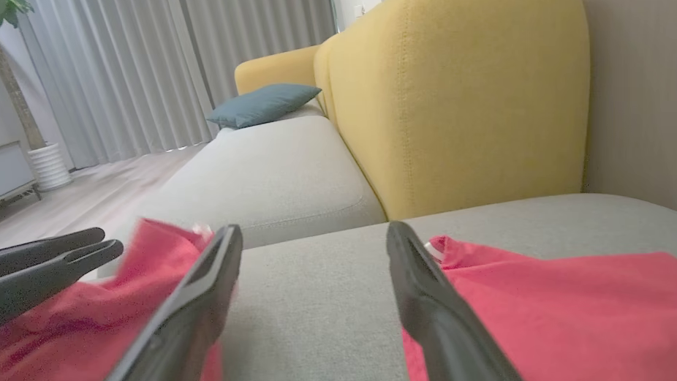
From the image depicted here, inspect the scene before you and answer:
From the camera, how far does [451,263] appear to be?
0.959 ft

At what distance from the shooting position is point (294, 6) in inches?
136.67

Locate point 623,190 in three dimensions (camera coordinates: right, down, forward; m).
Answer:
(0.418, 0.000, 0.554)

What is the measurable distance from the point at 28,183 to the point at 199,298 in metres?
3.424

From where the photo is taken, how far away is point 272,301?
0.328 meters

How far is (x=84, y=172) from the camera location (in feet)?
11.102

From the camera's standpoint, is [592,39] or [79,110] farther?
[79,110]

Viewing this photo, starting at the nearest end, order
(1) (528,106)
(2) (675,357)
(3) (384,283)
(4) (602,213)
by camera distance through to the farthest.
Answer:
1. (2) (675,357)
2. (3) (384,283)
3. (4) (602,213)
4. (1) (528,106)

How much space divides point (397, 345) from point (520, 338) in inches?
3.29

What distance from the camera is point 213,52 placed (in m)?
3.511

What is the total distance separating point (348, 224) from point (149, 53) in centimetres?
364.3

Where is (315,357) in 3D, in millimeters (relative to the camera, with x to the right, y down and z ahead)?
(-17, 122, 258)

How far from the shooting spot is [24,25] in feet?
10.575

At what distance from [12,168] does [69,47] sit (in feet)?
5.058

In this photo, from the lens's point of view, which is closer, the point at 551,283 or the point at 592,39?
the point at 551,283

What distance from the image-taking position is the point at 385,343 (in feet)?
0.860

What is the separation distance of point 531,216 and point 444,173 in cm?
15.6

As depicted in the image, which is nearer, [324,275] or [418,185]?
[324,275]

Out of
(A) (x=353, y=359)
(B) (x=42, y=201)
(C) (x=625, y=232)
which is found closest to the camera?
(A) (x=353, y=359)

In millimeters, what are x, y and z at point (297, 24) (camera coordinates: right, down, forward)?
(-402, -1602, 3522)

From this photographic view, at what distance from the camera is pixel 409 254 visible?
0.092 meters

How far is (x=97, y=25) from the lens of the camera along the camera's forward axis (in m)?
3.305

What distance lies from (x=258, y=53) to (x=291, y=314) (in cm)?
364.6
